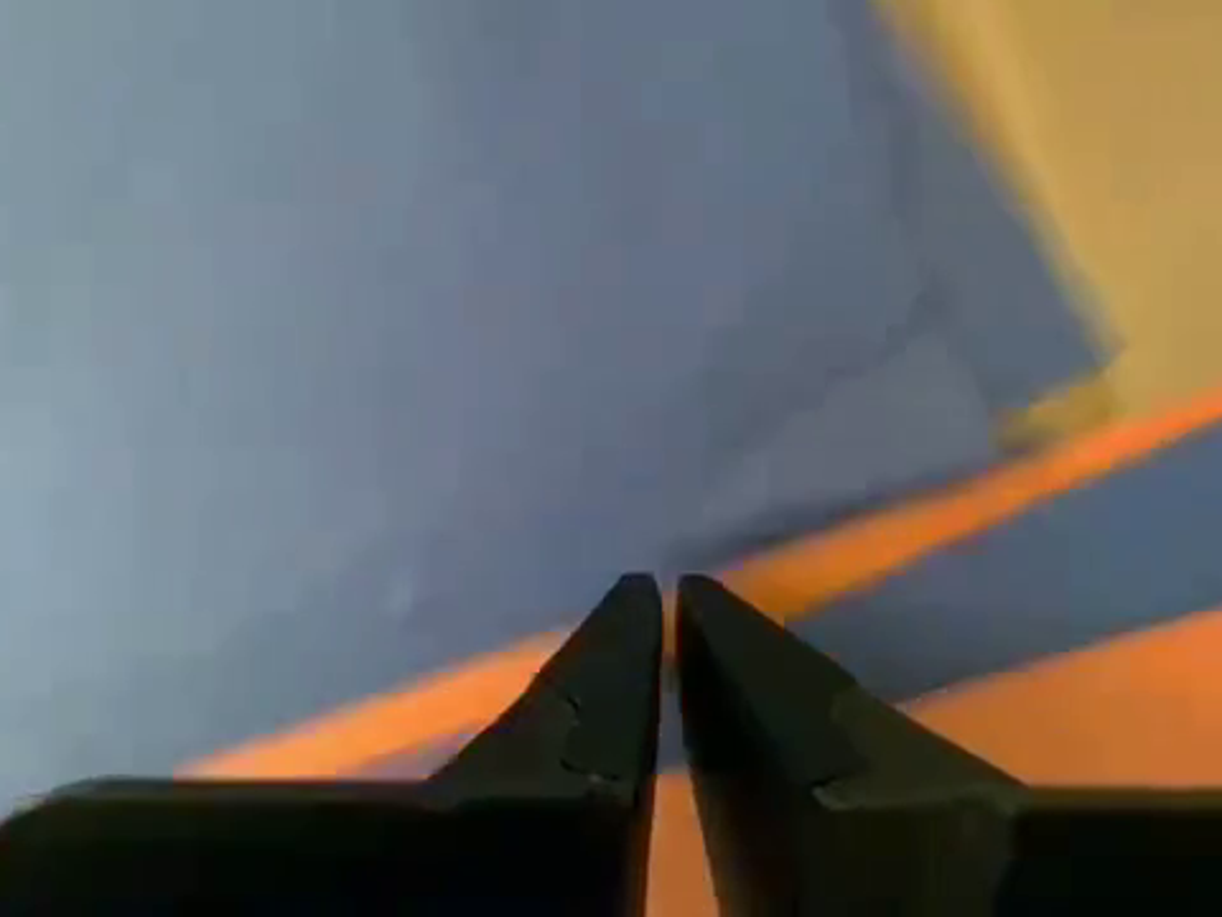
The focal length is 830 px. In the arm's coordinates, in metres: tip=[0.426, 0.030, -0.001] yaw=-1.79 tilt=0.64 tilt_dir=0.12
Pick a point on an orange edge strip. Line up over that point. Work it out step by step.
Orange edge strip: at (479, 694)
Going straight down, the gripper lands at: (665, 611)
Offset right in the image ≈ -0.026 m
Offset up in the image ≈ -0.011 m
Image right, in the arm's axes = (cos(yaw), sin(yaw)) = (cos(-1.79), sin(-1.79)) = (-0.217, -0.976)
Image up, in the arm's axes = (-sin(yaw), cos(yaw)) = (0.976, -0.217)
Move = offset right · image right + offset up · image up = -0.026 · (-0.217, -0.976) + (-0.011) · (0.976, -0.217) = (-0.005, 0.028) m
Target = tip + move = (0.426, 0.030) + (-0.005, 0.028) = (0.421, 0.058) m
Length of the move = √((-0.005)² + 0.028²) = 0.028 m
Lined up already (within 0.02 m)? 0.028 ≥ 0.02, so no
